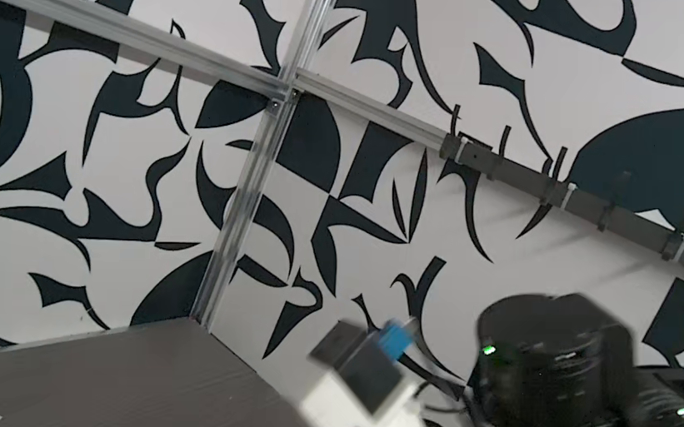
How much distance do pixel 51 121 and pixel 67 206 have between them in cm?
12.0

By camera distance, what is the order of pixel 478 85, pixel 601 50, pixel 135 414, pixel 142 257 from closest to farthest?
pixel 135 414
pixel 601 50
pixel 478 85
pixel 142 257

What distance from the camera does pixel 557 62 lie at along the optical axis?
2.545 ft

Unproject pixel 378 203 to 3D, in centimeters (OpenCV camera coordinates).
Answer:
(5.8, -1.6, 89.7)

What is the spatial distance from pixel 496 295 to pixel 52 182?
61.5 centimetres

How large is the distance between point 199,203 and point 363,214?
28.0 centimetres

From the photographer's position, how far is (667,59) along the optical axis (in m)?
0.712

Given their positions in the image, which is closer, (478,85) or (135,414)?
(135,414)

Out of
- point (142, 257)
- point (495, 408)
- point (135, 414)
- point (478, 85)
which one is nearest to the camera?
point (495, 408)

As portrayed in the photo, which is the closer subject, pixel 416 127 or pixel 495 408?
pixel 495 408

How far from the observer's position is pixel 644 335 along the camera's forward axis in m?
0.713

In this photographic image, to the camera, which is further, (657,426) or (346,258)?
(346,258)

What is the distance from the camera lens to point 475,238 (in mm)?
820

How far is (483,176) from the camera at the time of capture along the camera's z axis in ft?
2.679

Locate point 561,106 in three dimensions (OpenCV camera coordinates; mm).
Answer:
(299, -138, 770)

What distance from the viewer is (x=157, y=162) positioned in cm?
83.7

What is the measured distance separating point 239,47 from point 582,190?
53.8 centimetres

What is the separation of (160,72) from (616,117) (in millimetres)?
616

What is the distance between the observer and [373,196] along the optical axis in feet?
2.964

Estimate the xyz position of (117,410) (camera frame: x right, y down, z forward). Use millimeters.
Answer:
(-280, 229, 691)

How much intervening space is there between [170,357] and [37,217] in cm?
27.9

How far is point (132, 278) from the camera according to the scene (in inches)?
34.86

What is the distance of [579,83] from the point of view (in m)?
0.760
